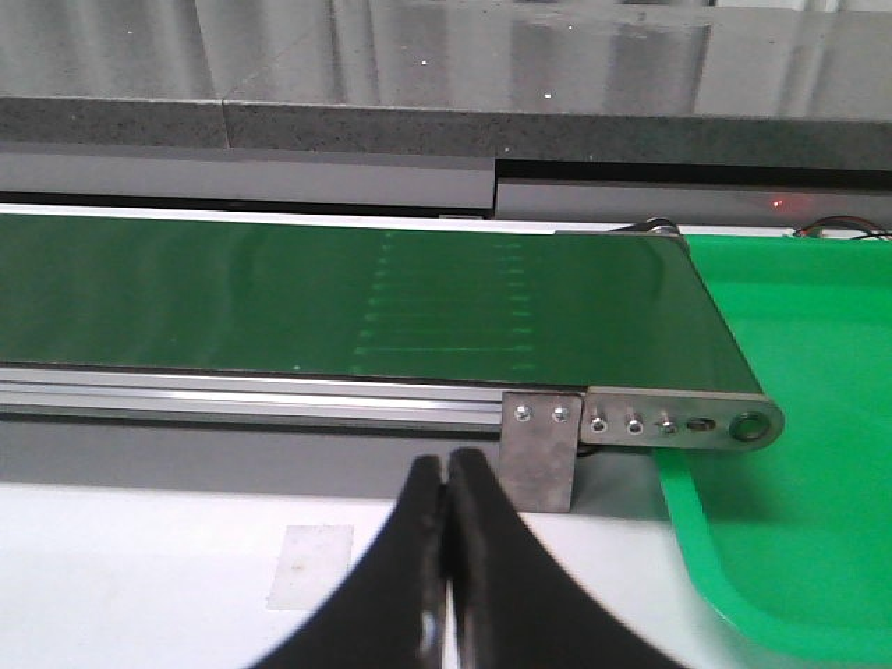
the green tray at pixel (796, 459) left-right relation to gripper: right
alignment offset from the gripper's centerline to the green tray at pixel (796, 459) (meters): right 0.175; down 0.119
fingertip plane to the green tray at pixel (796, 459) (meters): 0.207
